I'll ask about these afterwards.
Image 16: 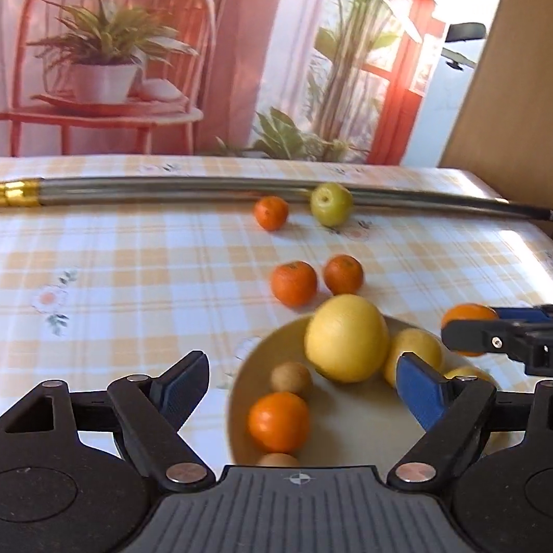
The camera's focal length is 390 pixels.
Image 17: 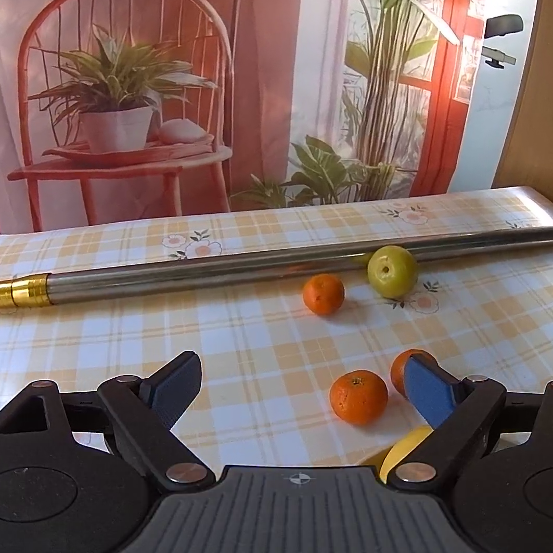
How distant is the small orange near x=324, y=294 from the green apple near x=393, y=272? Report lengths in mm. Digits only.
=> 66
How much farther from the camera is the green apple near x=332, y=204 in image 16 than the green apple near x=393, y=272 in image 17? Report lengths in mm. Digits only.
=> 72
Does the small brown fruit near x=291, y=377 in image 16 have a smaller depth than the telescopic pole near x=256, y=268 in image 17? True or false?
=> True.
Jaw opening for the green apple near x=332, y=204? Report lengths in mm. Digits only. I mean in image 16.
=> 49
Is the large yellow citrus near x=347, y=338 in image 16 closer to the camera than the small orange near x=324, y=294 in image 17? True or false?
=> True.
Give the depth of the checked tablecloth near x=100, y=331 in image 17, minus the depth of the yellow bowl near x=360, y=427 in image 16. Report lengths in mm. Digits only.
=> 58
